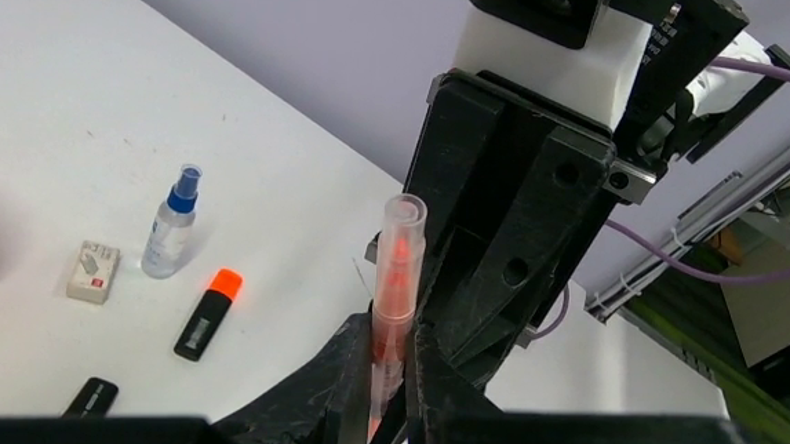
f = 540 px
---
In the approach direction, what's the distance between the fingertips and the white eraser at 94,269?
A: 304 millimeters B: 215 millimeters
B: 215 millimeters
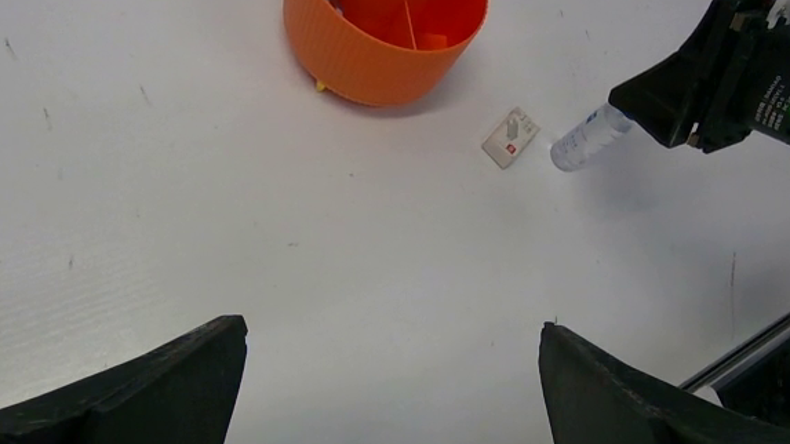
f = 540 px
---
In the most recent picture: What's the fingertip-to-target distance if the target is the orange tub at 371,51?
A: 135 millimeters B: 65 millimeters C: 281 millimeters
C: 281 millimeters
